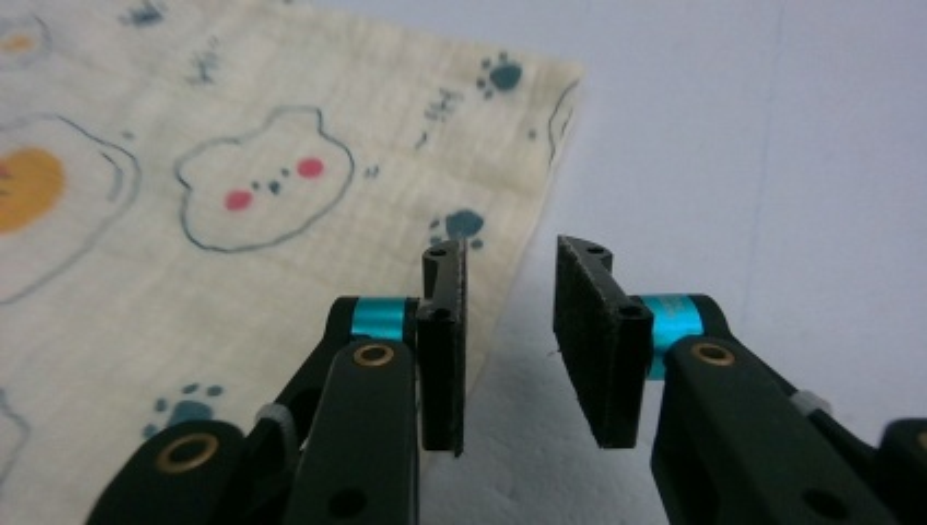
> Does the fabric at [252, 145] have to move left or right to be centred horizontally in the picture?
right
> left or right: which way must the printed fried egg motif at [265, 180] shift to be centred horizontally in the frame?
right
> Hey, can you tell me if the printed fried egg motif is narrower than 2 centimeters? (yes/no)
No
